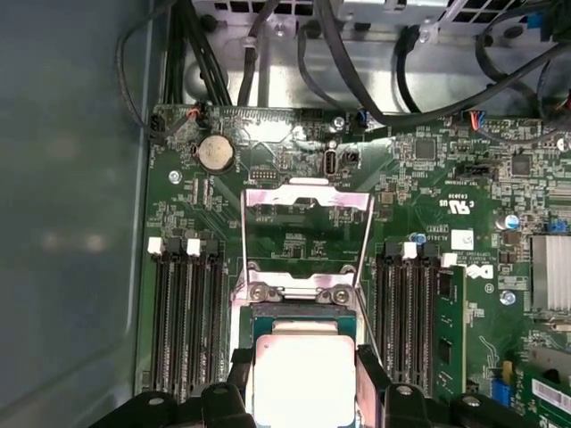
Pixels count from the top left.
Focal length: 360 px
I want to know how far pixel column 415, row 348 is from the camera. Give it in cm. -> Somewhere near 19.7 cm.
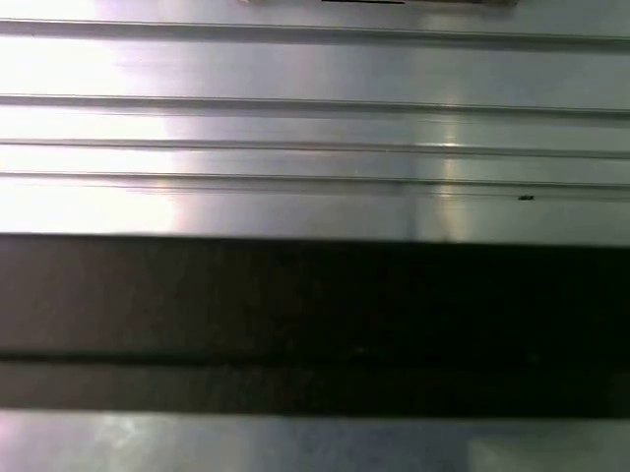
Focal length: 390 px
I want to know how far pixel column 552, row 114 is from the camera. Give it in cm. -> Somewhere near 20.6 cm.
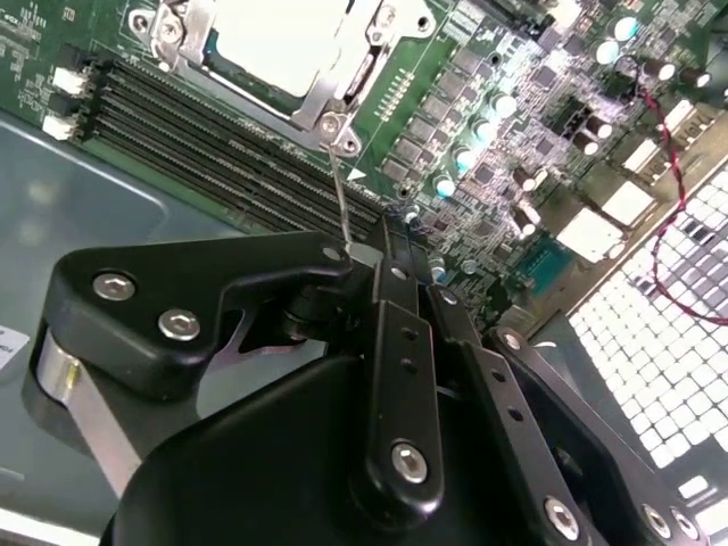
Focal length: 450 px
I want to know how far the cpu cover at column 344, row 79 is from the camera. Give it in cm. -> Somewhere near 17.8 cm.
